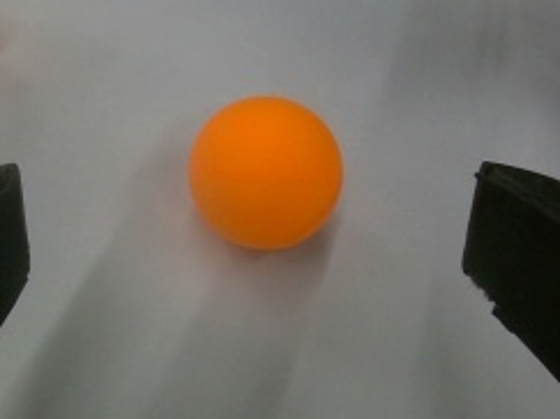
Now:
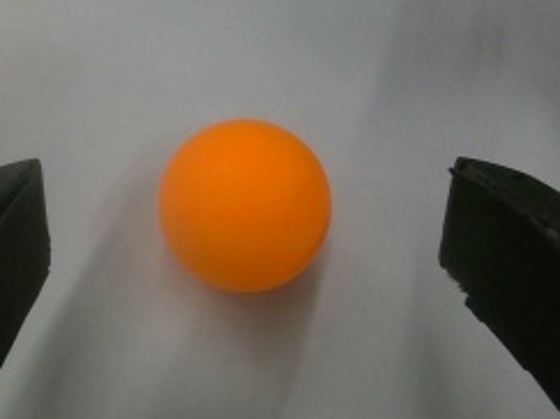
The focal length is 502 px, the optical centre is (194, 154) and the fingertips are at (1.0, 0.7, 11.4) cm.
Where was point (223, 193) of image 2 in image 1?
[248, 157]
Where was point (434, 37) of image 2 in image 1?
[440, 40]
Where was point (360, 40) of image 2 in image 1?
[371, 40]
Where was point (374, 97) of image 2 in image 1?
[383, 92]
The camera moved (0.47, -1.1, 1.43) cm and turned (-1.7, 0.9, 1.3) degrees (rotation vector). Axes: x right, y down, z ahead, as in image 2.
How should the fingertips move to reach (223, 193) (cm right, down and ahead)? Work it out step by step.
Match in image 1: (248, 157)
Lens distortion: small
With the camera's turn undone = (248, 157) rotated by (1.7, -0.9, -1.3) degrees = (240, 141)
Parallax in y = 141 - 193 = -52 px
Pixels from centre = 141 - 154 = -13 px
Depth = (focal length · move down - pixels from centre · move ahead) / parallax = (502 · (-1.1) - (-13) · 1.43) / (-52) = (-552.2 - (-18.59)) / (-52) = -533.61 / (-52) = 10.3 cm
Right of the camera = (x - centre x) · depth / focal length = (223 - 194) · 10.3 / 502 = 0.6 cm
Down from the camera = (y - centre y) · depth / focal length = (193 - 154) · 10.3 / 502 = 0.8 cm
Offset = (right, down, depth) - fingertips = (0.6, 0.8, 10.3) - (1.0, 0.7, 11.4) = (-0.4, 0.1, -1.1) cm
Is that point where the fingertips would close? yes
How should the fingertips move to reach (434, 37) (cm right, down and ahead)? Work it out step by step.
Match in image 1: (440, 40)
Lens distortion: small, but the parallax is too slight for a reliable depth
Depth by eye ≈ 20.5 cm
Right of the camera = (x - centre x) · depth / focal length = (434 - 194) · 20.5 / 502 = 9.8 cm
Down from the camera = (y - centre y) · depth / focal length = (37 - 154) · 20.5 / 502 = -4.8 cm
Offset = (right, down, depth) - fingertips = (9.8, -4.8, 20.5) - (1.0, 0.7, 11.4) = (8.8, -5.5, 9.1) cm
Is that point where the fingertips would close? no
